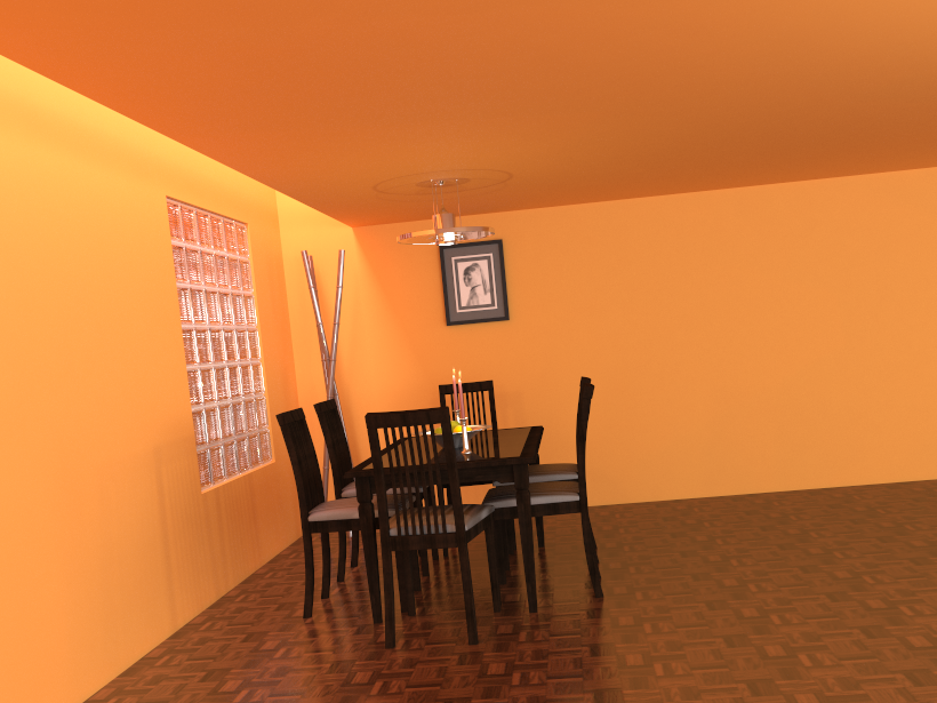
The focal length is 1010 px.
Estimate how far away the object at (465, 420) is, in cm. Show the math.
Edge pixels: (459, 370), (467, 458)
Physical span ≈ 34.3 cm
Apparent span = √((467 − 459)² + (458 − 370)²) = 88 px
Depth = focal length × physical span / apparent span = 1010 × 34.3 / 88 = 393.7 cm
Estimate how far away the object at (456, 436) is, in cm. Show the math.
Edge pixels: (425, 428), (491, 430)
Physical span ≈ 27.6 cm
Apparent span = √((491 − 425)² + (430 − 428)²) = 66 px
Depth = focal length × physical span / apparent span = 1010 × 27.6 / 66 = 422.4 cm
